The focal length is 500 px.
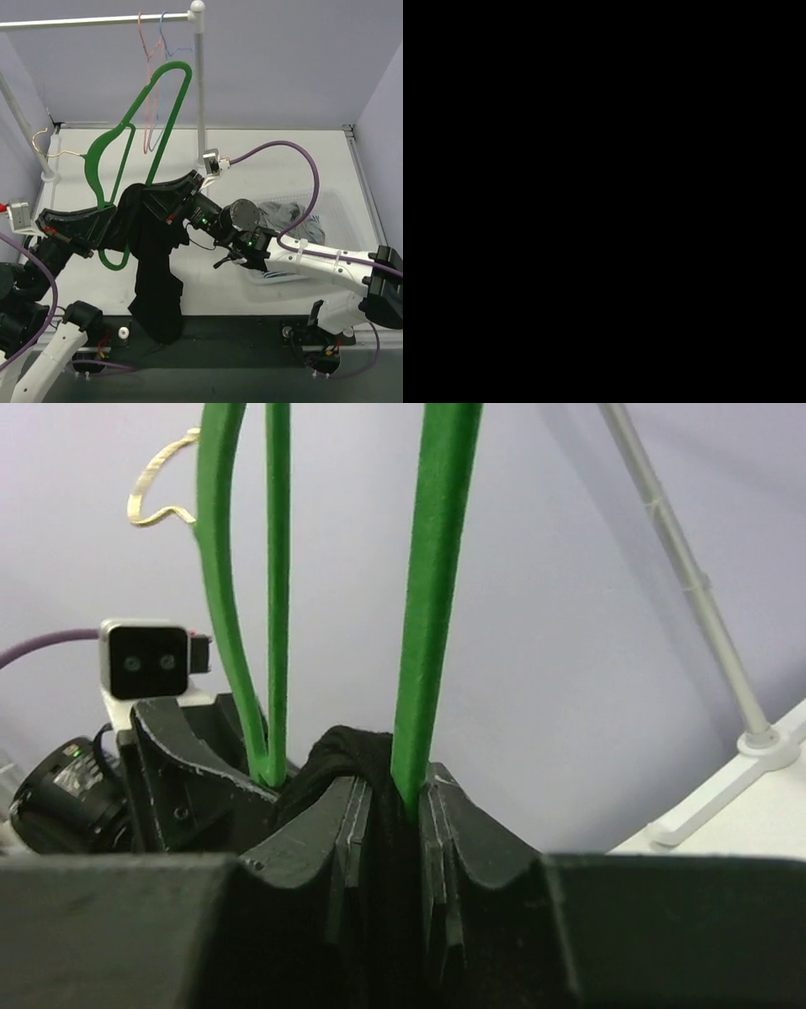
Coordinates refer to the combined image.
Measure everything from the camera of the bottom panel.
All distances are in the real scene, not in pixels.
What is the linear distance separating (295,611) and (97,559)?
0.773ft

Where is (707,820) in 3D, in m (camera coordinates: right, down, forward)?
(0.369, 0.139, 0.590)

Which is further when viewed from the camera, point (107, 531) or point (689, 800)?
point (689, 800)

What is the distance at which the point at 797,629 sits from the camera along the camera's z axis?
643 mm

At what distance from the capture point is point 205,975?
0.034 metres

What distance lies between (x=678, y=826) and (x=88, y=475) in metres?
0.792

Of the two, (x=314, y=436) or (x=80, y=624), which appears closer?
(x=314, y=436)

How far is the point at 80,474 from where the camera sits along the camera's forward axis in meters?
0.547

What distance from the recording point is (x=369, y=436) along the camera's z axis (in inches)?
21.24

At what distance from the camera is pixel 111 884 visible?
3.2 cm

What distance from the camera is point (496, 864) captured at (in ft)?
0.244

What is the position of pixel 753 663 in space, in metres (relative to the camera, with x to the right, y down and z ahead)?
(0.467, -0.054, 0.648)

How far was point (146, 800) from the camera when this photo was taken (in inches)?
9.20

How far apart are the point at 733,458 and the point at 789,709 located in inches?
13.28

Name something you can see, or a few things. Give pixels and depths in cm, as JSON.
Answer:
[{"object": "green bar", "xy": [434, 593], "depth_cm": 9.2}]

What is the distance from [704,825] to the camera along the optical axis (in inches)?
23.16

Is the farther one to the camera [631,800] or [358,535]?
[631,800]
